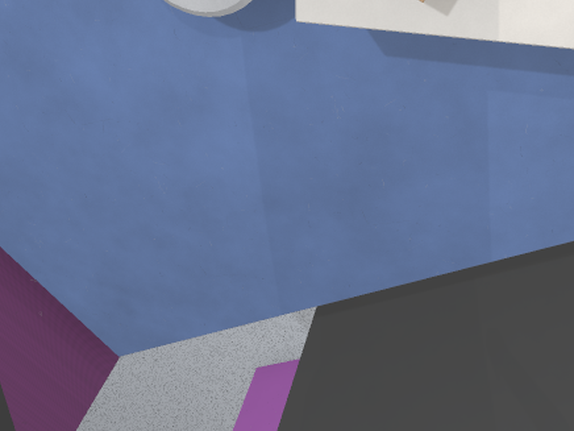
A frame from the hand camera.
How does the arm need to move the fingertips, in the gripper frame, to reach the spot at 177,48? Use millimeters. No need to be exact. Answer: 103 millimetres left, 2 millimetres up and 320 millimetres forward
